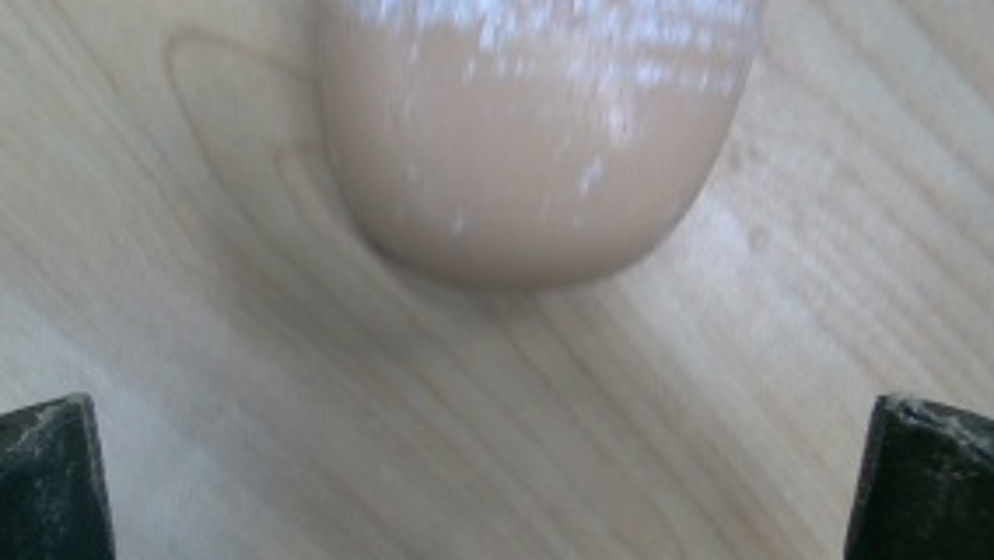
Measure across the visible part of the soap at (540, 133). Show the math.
Actual size ≈ 5.1 cm
Endpoints: (327, 133), (726, 133)
Apparent size = 726 − 327 = 399 px
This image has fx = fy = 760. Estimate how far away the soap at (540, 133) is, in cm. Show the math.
Depth = focal length × actual size / apparent size = 760 × 5.1 / 399 = 9.7 cm
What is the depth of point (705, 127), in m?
0.10
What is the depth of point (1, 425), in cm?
7.8
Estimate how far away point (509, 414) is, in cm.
13.0
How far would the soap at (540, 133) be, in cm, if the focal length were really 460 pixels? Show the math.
Depth = focal length × actual size / apparent size = 460 × 5.1 / 399 = 5.9 cm
